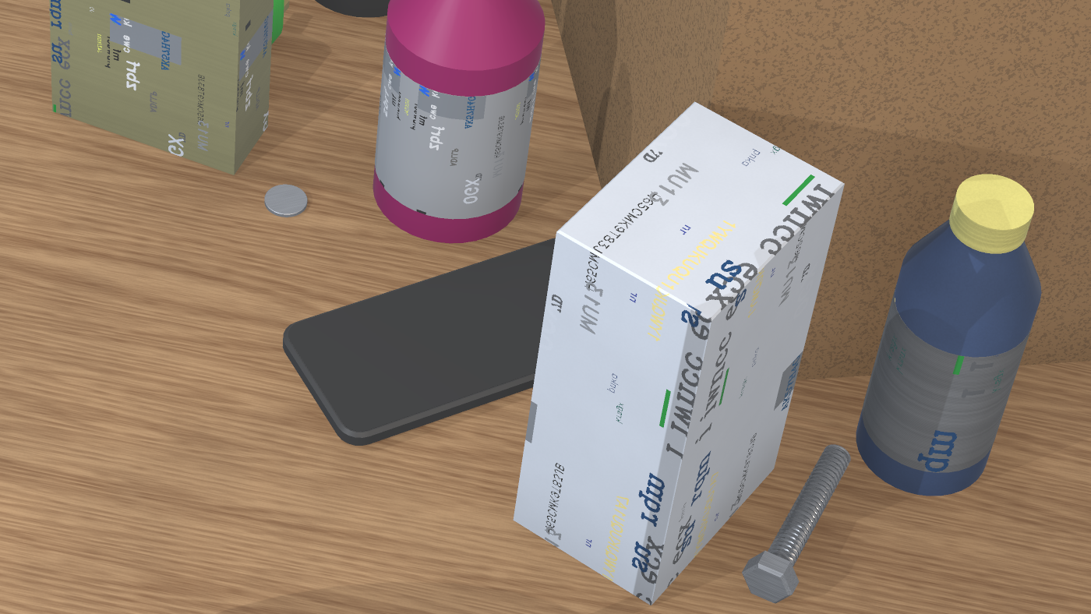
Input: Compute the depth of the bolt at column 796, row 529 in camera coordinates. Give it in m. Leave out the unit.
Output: 1.154
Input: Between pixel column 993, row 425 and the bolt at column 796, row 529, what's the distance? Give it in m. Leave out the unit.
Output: 0.093
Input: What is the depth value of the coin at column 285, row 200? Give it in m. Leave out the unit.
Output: 1.267
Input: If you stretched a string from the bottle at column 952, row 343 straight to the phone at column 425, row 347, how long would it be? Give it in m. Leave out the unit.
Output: 0.222
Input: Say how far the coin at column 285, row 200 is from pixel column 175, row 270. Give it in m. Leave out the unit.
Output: 0.062
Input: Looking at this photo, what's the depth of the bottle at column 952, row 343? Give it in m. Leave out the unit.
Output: 1.127
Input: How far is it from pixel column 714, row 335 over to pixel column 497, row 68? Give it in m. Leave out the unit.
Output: 0.209
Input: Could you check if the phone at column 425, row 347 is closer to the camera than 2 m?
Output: Yes
